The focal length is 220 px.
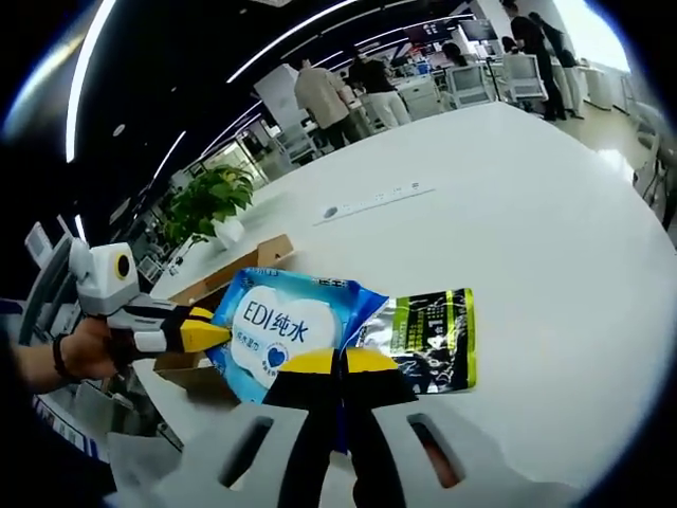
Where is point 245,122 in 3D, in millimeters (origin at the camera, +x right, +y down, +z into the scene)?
(-2515, -3461, 4922)

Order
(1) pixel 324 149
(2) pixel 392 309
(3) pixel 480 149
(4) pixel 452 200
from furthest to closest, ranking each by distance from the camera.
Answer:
1. (1) pixel 324 149
2. (3) pixel 480 149
3. (4) pixel 452 200
4. (2) pixel 392 309

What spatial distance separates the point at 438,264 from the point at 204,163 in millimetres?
6643

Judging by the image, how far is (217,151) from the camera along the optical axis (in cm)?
510.0

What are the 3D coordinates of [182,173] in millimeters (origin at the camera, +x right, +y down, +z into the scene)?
(-4404, -2183, 4869)

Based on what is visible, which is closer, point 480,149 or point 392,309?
point 392,309

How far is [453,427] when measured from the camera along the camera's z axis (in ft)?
0.14

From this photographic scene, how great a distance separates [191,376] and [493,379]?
41.0cm

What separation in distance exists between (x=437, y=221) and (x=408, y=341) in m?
0.20

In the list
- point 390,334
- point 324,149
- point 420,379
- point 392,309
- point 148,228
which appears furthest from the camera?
point 148,228

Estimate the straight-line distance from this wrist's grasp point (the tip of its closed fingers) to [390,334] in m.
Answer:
0.13

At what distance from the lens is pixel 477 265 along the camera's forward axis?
0.802 feet

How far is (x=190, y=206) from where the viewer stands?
594 millimetres

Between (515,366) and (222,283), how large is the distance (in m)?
0.60

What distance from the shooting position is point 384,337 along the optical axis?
0.786 ft

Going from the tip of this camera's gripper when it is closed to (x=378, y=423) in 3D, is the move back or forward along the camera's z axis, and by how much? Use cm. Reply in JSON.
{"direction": "back", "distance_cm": 7.5}

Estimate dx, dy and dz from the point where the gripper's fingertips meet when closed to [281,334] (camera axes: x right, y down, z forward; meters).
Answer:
(-0.051, 0.003, 0.017)

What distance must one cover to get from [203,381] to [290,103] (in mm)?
5513

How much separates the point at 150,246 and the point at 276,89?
507.3cm

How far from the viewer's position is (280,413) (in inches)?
2.19

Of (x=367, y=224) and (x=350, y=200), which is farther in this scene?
(x=350, y=200)

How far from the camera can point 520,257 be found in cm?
21.3

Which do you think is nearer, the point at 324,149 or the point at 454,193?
the point at 454,193

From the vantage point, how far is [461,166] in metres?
0.41

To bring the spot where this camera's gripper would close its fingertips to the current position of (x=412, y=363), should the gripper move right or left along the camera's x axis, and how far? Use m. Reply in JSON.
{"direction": "right", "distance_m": 0.063}

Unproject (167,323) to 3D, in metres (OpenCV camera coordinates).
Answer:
(-0.161, 0.068, 0.156)

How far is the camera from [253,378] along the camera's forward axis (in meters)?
0.14
